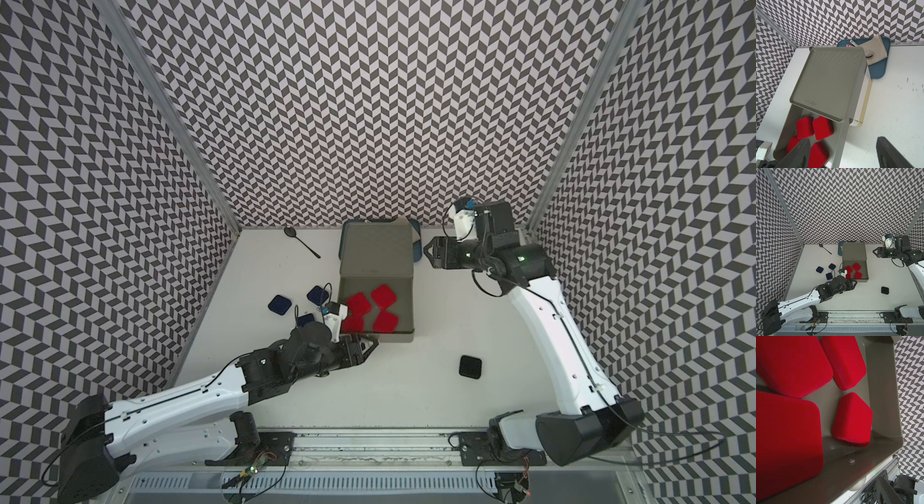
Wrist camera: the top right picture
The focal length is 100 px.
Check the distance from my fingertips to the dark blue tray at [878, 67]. about 426mm
